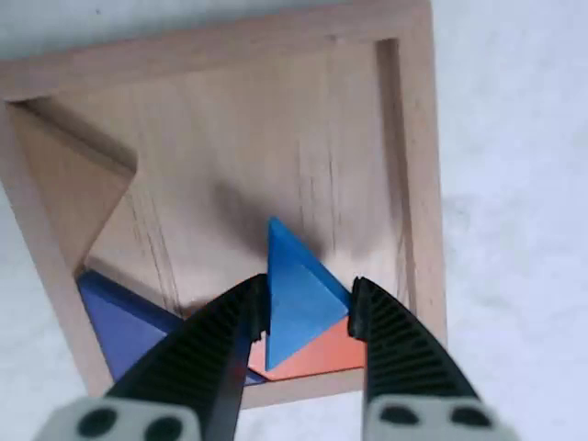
**Question:** Please identify which of the blue triangle at (293, 261) and the spot at (181, 297) is nearest the camera.
**Answer:** the blue triangle at (293, 261)

**Question:** How far does the camera sit from the spot at (73, 370)? No need to be exact.
**Answer:** 6 inches

**Question:** Range to the tray at (419, 164)? No need to be exact.
**Answer:** 5 inches

**Question:** how far away is the spot at (234, 243) from the camera in this shot
No need to be exact.
**Answer:** 5 inches

**Question:** whether the spot at (566, 267) is farther from the viewer than the spot at (164, 366)
Return a boolean.
**Answer:** true

